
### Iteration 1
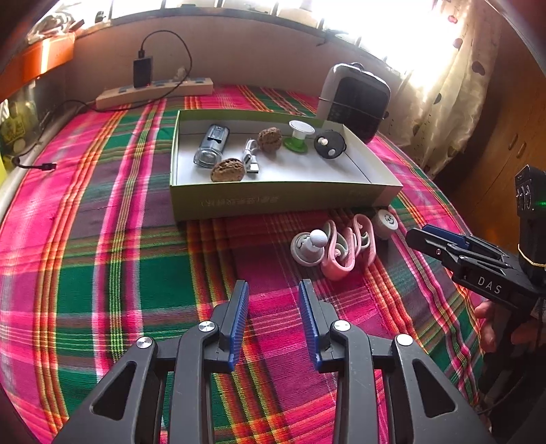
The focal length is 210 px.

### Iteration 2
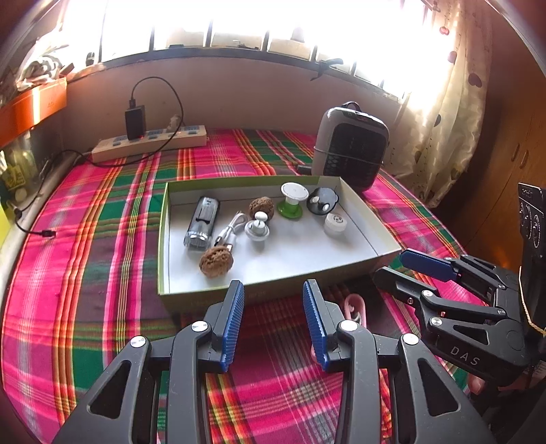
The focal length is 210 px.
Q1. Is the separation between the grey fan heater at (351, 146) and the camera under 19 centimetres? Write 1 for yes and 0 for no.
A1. 0

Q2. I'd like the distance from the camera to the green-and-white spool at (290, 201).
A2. It's roughly 25.0 centimetres from the lens.

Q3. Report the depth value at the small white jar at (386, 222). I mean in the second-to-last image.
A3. It's about 18.3 centimetres away.

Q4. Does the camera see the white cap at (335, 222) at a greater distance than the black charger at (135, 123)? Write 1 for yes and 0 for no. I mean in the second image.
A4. 0

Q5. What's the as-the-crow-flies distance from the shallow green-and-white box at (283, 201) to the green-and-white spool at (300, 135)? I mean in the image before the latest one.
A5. It's about 12.0 centimetres.

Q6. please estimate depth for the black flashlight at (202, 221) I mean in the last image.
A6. Around 19.7 centimetres.

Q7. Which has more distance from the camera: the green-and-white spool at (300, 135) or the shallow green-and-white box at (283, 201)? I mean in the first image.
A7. I think the green-and-white spool.

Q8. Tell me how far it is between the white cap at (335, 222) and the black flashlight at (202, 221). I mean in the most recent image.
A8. They're about 14.9 centimetres apart.

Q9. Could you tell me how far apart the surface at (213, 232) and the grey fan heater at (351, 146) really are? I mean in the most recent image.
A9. Somewhere around 23.1 centimetres.

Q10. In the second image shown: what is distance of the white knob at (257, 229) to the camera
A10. 21.0 centimetres.

